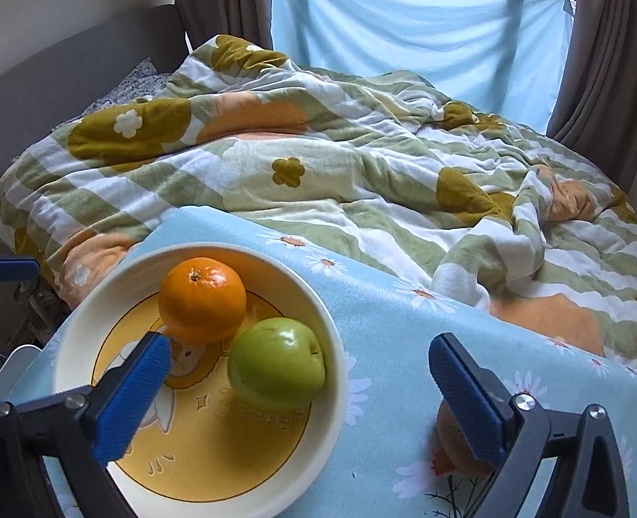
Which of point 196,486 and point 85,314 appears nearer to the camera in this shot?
point 196,486

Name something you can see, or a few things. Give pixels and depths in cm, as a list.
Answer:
- plate [77, 333]: 16.7 cm
- apple [276, 364]: 14.3 cm
- orange [203, 300]: 16.8 cm

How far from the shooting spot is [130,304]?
8.10 inches

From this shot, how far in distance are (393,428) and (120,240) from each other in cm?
57.6

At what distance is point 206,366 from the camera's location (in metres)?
0.186

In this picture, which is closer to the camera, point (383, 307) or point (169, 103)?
point (383, 307)

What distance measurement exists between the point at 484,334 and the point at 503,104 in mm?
1283

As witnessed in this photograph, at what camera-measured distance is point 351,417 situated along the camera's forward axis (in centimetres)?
17.5

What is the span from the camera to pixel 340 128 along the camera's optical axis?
2.314ft

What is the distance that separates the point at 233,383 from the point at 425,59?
1.354 m

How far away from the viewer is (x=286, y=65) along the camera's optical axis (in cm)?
72.0

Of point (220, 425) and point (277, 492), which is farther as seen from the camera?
point (220, 425)

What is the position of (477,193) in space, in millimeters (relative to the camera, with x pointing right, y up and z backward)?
(313, 125, -534)

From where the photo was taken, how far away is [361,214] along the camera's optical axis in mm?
539

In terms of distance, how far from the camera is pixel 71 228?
0.502 m

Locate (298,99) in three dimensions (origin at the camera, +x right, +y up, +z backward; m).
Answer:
(-0.043, 0.377, -0.655)

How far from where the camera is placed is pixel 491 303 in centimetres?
38.6

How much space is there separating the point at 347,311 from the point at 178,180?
488 millimetres
